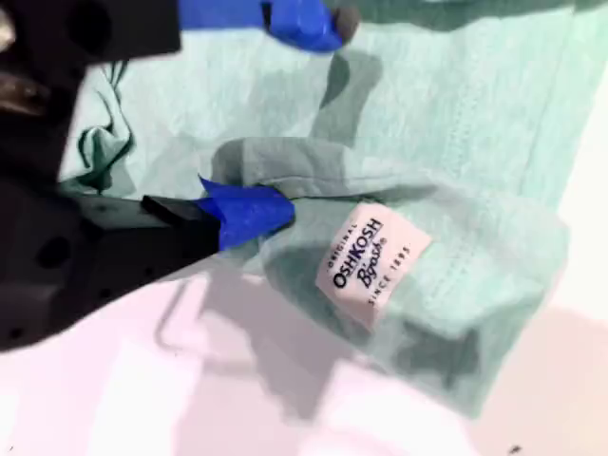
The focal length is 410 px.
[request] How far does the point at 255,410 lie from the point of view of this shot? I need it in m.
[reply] about 0.136 meters
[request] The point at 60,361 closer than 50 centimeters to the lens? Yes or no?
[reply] yes
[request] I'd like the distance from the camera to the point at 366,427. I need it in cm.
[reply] about 11.3 centimeters
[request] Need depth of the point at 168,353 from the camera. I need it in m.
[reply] about 0.158 meters
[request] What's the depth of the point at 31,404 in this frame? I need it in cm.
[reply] about 22.3 centimeters
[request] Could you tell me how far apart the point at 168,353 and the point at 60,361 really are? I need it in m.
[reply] about 0.084 meters
